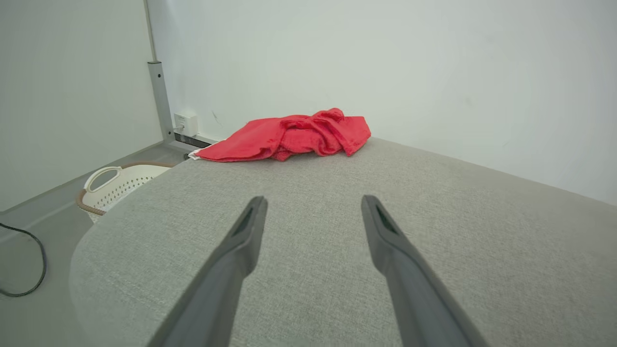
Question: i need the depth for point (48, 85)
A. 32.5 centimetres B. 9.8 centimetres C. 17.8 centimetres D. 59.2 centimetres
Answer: D. 59.2 centimetres

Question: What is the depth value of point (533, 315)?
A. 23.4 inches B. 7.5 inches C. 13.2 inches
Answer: B. 7.5 inches

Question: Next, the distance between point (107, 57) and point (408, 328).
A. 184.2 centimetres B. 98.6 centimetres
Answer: B. 98.6 centimetres

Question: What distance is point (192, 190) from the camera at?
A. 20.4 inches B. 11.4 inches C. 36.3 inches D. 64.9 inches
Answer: B. 11.4 inches

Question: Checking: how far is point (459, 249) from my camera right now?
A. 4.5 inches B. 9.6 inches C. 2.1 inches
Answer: B. 9.6 inches

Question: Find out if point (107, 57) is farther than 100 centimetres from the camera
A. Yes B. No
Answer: B. No

